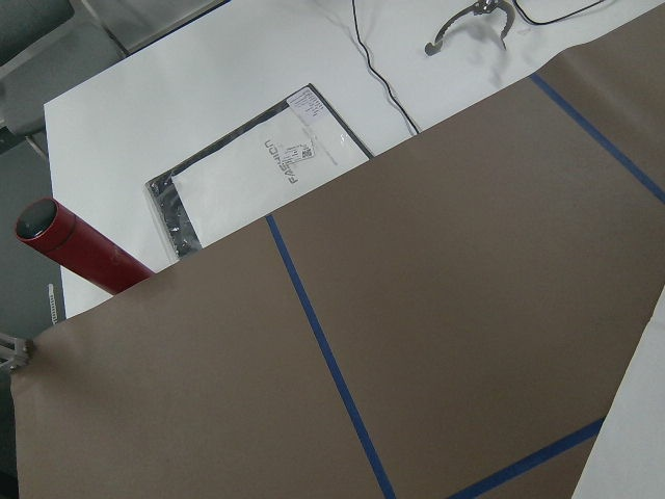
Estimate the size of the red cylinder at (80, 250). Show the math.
Actual size ≈ 16.4 cm
Opposite edges: (24, 210), (130, 286)
Size in pixels = √((130 - 24)² + (286 - 210)²) = 130 px
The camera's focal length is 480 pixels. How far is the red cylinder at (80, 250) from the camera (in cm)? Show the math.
Depth = focal length · actual size / size in pixels = 480 · 16.4 / 130 = 60.6 cm
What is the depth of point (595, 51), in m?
0.633
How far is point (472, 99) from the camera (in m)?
0.787
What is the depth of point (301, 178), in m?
0.806
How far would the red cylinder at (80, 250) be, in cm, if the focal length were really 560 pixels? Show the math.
Depth = focal length · actual size / size in pixels = 560 · 16.4 / 130 = 70.6 cm
